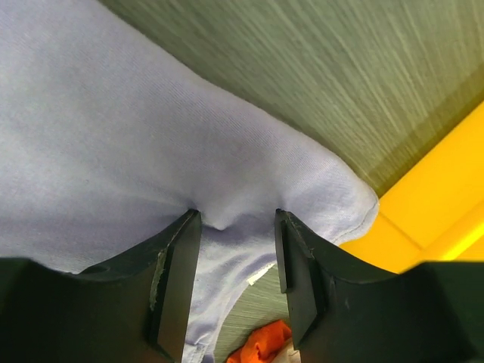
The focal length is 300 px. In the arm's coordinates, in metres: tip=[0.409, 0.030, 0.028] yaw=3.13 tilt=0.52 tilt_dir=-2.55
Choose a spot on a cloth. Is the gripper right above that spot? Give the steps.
Cloth: pixel (118, 140)
Going straight down, the gripper lands at: (234, 212)
Offset right in the image ≈ -0.047 m
Offset up in the image ≈ 0.047 m
Image right, in the arm's axes = (cos(yaw), sin(yaw)) = (cos(3.13), sin(3.13)) = (-1.000, 0.012)
Image up, in the arm's axes = (-sin(yaw), cos(yaw)) = (-0.012, -1.000)
Move = offset right × image right + offset up × image up = -0.047 × (-1.000, 0.012) + 0.047 × (-0.012, -1.000) = (0.046, -0.048) m
Goal = tip + move = (0.409, 0.030) + (0.046, -0.048) = (0.455, -0.018) m
Length of the move = √(0.046² + (-0.048)²) = 0.066 m
Lined up (within 0.02 m)? 0.066 ≥ 0.02, so no
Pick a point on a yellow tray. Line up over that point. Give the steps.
Yellow tray: pixel (431, 215)
Going straight down, the gripper lands at: (234, 212)
Offset right in the image ≈ 0.116 m
Offset up in the image ≈ -0.018 m
Image right, in the arm's axes = (cos(yaw), sin(yaw)) = (cos(3.13), sin(3.13)) = (-1.000, 0.012)
Image up, in the arm's axes = (-sin(yaw), cos(yaw)) = (-0.012, -1.000)
Move = offset right × image right + offset up × image up = 0.116 × (-1.000, 0.012) + (-0.018) × (-0.012, -1.000) = (-0.116, 0.019) m
Goal = tip + move = (0.409, 0.030) + (-0.116, 0.019) = (0.293, 0.049) m
Length of the move = √((-0.116)² + 0.019²) = 0.118 m
Lined up to begin with (within 0.02 m)? 0.118 ≥ 0.02, so no
